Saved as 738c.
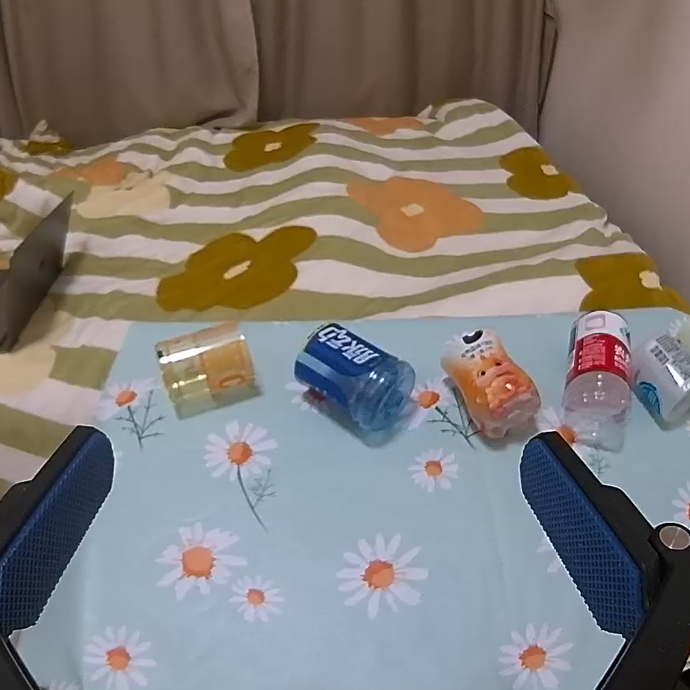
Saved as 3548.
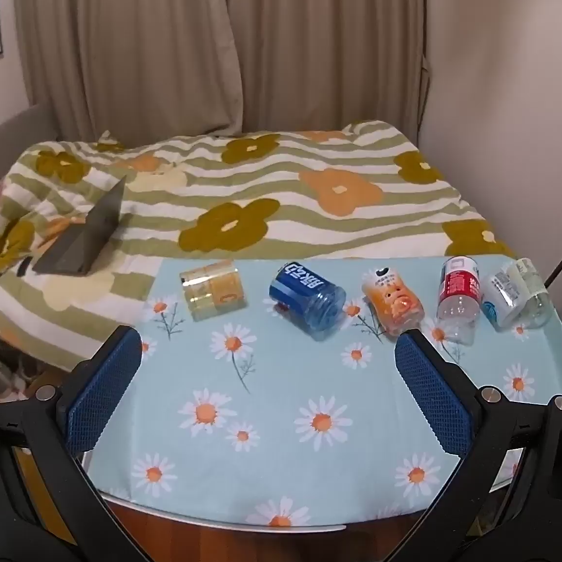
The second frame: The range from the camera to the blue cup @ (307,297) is 36.9cm.
